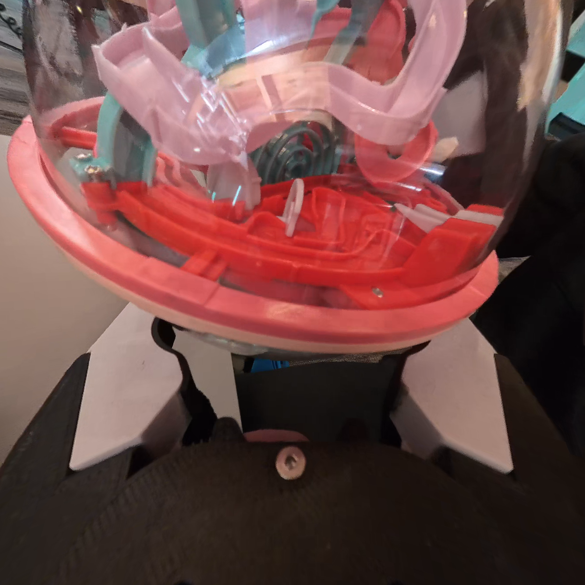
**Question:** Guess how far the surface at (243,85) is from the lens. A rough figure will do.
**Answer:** roughly 6 centimetres

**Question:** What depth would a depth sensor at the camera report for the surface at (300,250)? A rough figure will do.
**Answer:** roughly 6 centimetres

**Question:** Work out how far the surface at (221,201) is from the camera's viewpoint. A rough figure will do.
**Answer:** roughly 6 centimetres

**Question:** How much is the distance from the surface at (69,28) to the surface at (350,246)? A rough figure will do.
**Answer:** roughly 9 centimetres

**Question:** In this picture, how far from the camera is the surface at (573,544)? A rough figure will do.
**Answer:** roughly 4 centimetres

